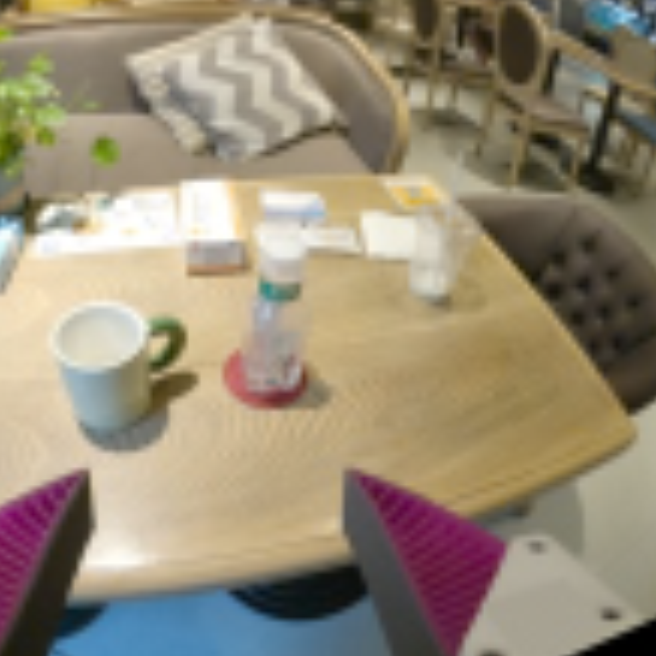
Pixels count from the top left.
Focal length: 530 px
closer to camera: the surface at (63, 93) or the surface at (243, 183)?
the surface at (243, 183)

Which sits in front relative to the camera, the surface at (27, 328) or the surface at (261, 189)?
the surface at (27, 328)

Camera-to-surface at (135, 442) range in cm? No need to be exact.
47 cm

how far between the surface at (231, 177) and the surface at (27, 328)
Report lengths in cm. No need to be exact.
86 cm

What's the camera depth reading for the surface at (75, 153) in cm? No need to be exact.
126 cm

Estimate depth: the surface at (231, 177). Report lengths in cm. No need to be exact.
130 cm

